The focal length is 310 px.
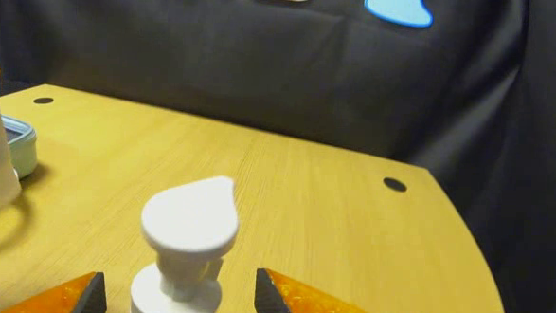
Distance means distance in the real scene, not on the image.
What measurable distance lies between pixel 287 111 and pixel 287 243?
1.448 feet

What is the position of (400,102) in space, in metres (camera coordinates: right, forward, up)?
(0.323, 0.727, 0.146)

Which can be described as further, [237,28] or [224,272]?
[237,28]

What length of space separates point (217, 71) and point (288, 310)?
678 mm

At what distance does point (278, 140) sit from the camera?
71.3 cm

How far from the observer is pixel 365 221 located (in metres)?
0.467

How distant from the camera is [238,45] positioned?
669 millimetres

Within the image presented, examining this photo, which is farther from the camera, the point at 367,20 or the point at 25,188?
the point at 367,20

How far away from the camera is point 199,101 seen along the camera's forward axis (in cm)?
73.5

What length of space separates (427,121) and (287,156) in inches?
16.71

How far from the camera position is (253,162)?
578 mm

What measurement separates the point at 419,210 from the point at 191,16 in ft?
2.260

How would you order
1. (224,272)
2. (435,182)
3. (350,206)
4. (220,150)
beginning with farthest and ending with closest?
1. (435,182)
2. (220,150)
3. (350,206)
4. (224,272)

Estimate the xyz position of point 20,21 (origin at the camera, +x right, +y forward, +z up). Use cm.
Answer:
(-75.8, 58.9, 49.2)

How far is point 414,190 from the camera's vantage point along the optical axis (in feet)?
2.043

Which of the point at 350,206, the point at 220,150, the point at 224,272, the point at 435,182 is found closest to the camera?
the point at 224,272

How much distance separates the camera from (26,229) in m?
0.256

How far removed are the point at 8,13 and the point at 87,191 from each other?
32.85 inches

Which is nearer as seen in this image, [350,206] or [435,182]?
[350,206]

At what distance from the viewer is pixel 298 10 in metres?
0.632

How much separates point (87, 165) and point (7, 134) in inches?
6.22

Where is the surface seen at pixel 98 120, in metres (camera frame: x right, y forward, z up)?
(-0.395, 0.584, 0.091)

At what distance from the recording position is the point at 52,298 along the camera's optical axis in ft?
0.292
